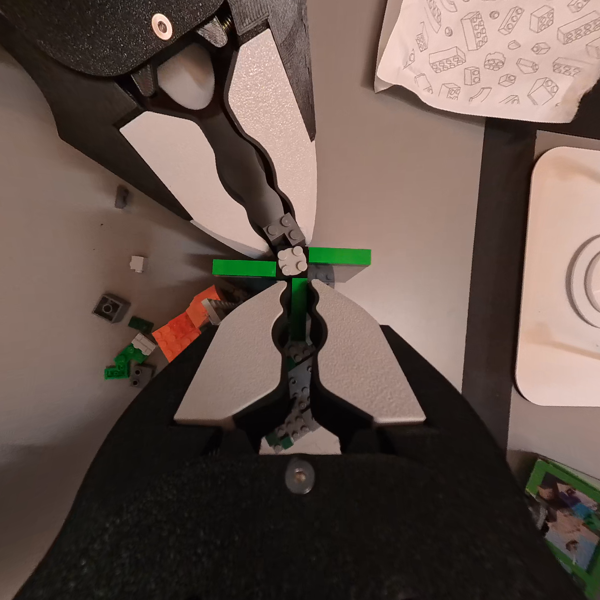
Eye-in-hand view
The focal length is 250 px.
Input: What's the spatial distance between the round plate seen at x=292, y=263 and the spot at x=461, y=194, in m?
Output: approx. 0.182 metres
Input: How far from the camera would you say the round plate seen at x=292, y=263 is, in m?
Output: approx. 0.126 metres
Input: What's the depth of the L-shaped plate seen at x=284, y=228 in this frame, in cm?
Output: approx. 12.8 centimetres
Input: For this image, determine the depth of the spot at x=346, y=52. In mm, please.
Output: approx. 202 millimetres
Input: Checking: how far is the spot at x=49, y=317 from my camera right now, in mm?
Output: approx. 188 millimetres
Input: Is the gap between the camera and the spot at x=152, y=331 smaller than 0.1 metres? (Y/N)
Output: N
